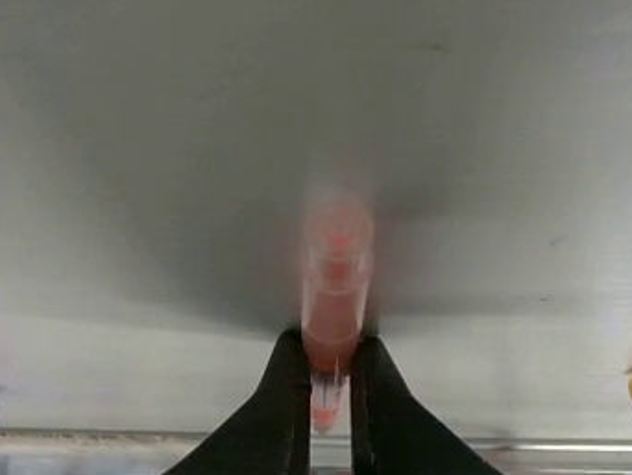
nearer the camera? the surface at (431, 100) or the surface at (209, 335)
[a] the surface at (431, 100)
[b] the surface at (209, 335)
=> a
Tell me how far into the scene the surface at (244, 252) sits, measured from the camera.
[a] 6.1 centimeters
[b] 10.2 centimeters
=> b
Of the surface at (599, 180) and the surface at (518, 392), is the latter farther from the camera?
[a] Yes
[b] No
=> a
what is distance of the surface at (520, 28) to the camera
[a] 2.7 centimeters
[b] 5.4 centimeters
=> b
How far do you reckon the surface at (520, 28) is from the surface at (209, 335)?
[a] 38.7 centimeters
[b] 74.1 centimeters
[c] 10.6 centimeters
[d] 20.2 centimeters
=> c
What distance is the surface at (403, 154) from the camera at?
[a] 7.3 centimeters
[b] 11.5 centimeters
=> a
